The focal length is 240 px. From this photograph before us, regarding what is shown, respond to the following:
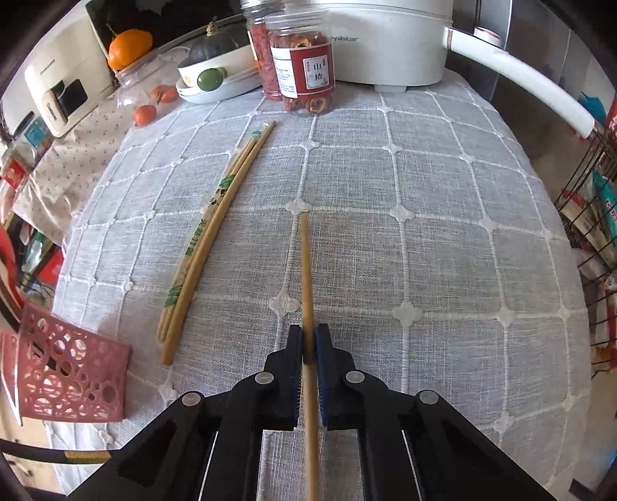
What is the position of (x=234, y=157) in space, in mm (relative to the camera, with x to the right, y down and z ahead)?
(-69, -104, 192)

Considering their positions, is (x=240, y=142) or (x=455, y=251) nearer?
(x=455, y=251)

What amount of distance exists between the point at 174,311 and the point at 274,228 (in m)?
0.09

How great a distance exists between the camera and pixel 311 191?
166 mm

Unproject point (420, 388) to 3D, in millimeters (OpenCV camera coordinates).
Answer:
(59, 63, 107)

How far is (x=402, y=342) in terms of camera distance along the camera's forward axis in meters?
0.12

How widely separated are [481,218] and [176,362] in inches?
9.28

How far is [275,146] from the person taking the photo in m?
0.19

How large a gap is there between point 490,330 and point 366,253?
0.09 m

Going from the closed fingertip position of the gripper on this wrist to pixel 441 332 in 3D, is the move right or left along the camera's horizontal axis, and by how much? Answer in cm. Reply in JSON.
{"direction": "right", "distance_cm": 7.3}

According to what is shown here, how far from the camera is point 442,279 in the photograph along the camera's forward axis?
0.13 meters

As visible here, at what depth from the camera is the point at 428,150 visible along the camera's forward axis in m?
0.17

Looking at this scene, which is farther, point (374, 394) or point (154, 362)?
point (154, 362)

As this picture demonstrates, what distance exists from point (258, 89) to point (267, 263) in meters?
0.27

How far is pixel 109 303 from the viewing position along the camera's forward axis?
0.504ft

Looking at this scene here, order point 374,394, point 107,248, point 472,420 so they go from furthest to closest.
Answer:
point 107,248, point 472,420, point 374,394

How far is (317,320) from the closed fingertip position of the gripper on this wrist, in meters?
0.01

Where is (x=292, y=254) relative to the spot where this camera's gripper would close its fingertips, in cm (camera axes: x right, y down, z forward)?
(-1.2, -4.7, 1.8)

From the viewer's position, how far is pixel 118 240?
0.584ft

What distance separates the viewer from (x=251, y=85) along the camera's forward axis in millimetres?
236

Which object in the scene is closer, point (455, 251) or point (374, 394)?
point (374, 394)

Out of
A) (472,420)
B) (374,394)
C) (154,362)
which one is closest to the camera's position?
(374,394)

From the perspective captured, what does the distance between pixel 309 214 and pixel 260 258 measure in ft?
0.14

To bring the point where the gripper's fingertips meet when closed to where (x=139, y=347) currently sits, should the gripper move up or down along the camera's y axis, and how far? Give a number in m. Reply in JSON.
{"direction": "down", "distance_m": 0.020}

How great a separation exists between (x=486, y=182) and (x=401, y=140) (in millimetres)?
84

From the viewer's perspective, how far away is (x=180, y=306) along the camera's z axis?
13.8 centimetres

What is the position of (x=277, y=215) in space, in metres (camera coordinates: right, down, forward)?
(-0.023, -0.039, 0.160)
